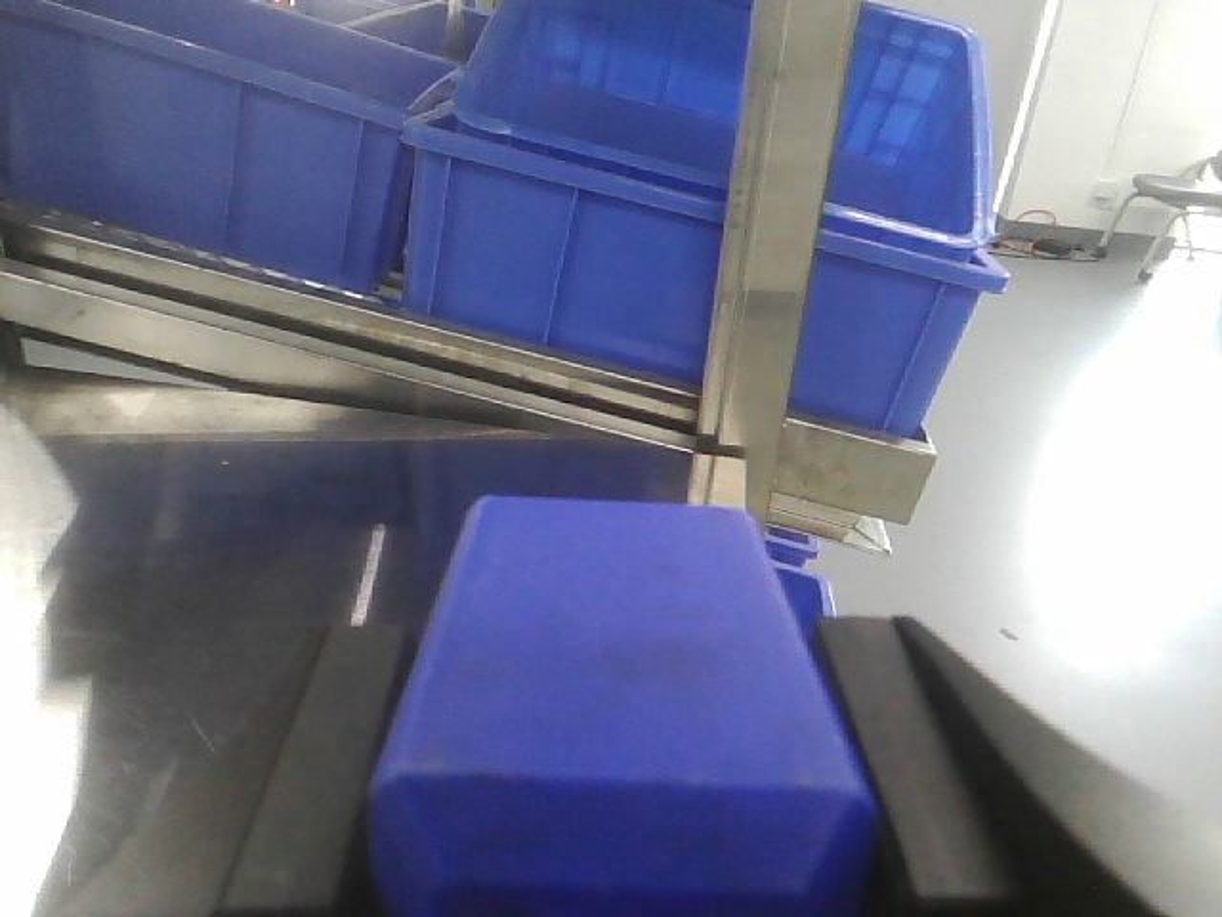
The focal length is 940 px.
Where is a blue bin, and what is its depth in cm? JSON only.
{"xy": [621, 740], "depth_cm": 8.0}
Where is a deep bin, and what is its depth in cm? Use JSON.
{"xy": [569, 256], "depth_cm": 75.8}
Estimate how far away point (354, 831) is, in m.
0.077
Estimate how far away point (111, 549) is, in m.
0.534
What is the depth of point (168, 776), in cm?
39.0
